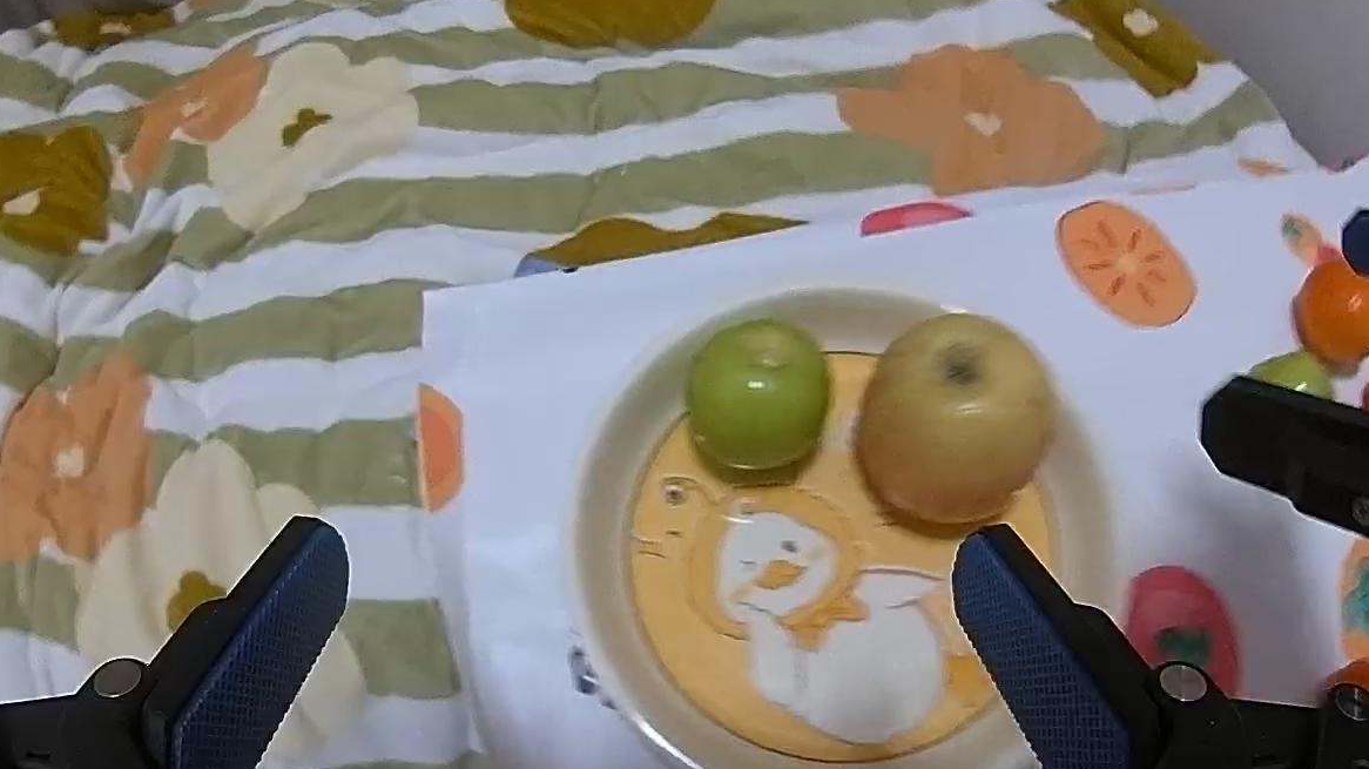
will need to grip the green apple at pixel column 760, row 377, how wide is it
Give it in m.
Roughly 0.048 m.

